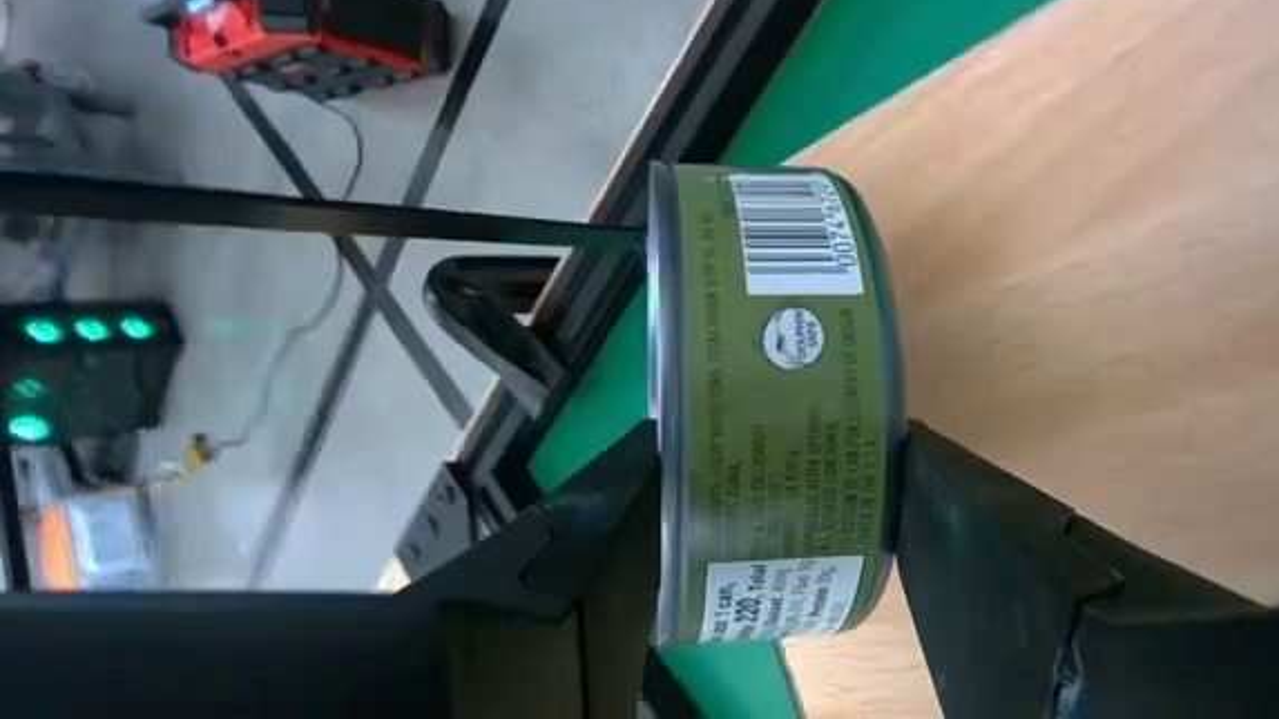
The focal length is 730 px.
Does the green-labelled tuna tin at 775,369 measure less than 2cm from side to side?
no
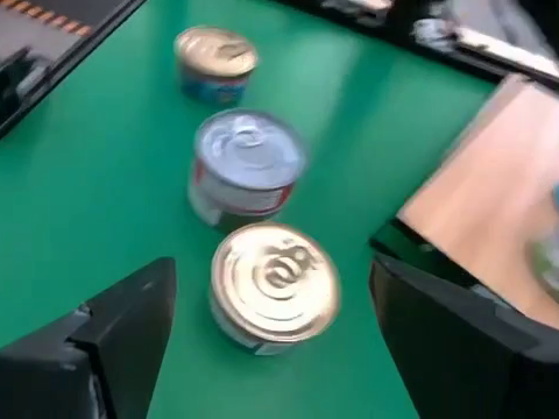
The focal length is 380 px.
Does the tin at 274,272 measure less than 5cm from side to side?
no
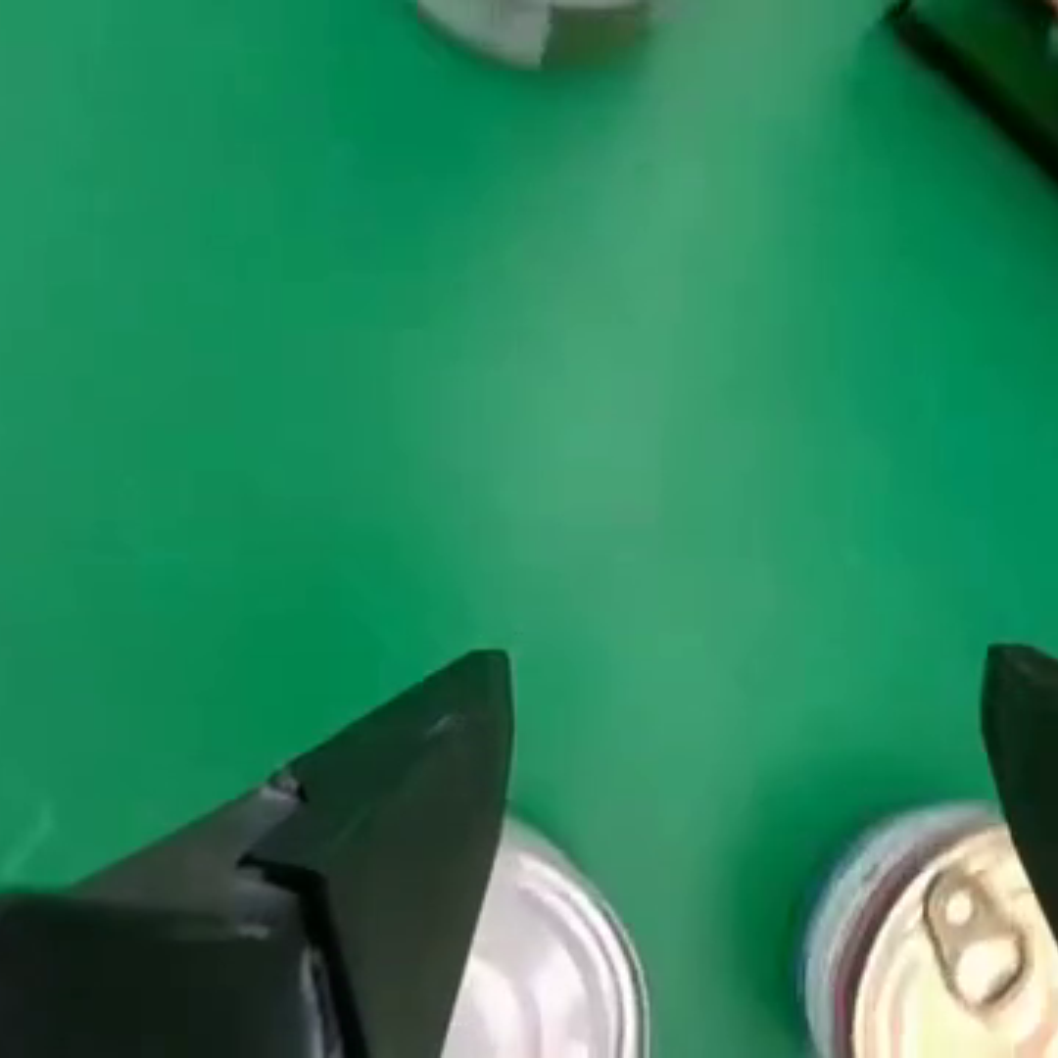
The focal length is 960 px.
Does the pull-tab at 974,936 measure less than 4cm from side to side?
yes
